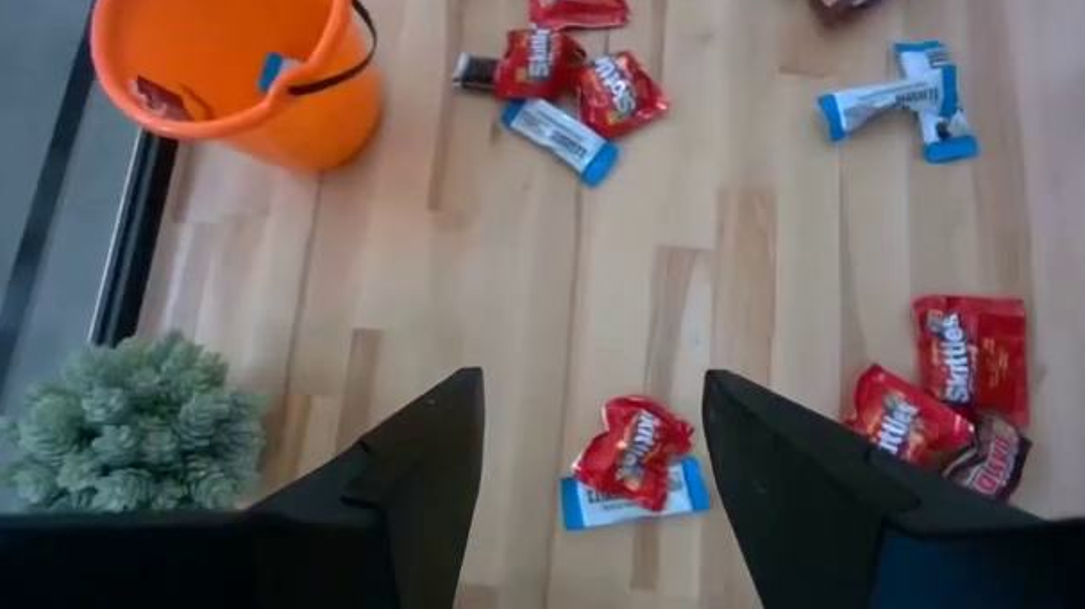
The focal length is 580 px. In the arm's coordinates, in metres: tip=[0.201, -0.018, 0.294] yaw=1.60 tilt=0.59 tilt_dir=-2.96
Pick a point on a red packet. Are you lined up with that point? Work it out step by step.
Red packet: pixel (633, 452)
Spot straight below the gripper: (604, 422)
Error right in the picture ≈ 0.017 m
Error up in the picture ≈ -0.020 m
Picture right, in the arm's axes = (cos(yaw), sin(yaw)) = (cos(1.60), sin(1.60)) = (-0.029, 1.000)
Picture up, in the arm's axes = (-sin(yaw), cos(yaw)) = (-1.000, -0.029)
Move = error right × picture right + error up × picture up = 0.017 × (-0.029, 1.000) + (-0.020) × (-1.000, -0.029) = (0.020, 0.018) m
Target = tip + move = (0.201, -0.018) + (0.020, 0.018) = (0.221, 0.000) m
Distance to move = √(0.020² + 0.018²) = 0.027 m
Lined up (within 0.02 m)? 0.027 ≥ 0.02, so no
